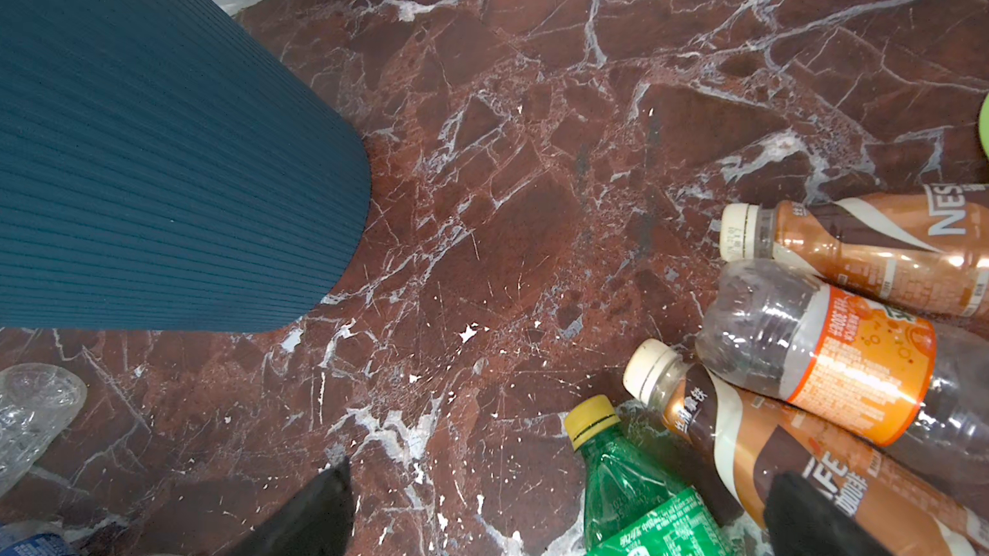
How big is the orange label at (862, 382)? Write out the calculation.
True size ≈ 5.3 cm
Edge pixels: (845, 427), (890, 308)
Apparent size = √((890 - 845)² + (427 - 308)²) = 127 px
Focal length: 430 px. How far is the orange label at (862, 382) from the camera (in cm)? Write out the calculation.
Distance from the camera = focal length · true size / apparent size = 430 · 5.3 / 127 = 17.9 cm
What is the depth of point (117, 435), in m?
0.379
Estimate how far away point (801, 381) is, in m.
0.196
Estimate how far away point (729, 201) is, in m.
0.276
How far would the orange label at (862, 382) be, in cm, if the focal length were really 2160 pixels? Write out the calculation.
Distance from the camera = focal length · true size / apparent size = 2160 · 5.3 / 127 = 90.1 cm
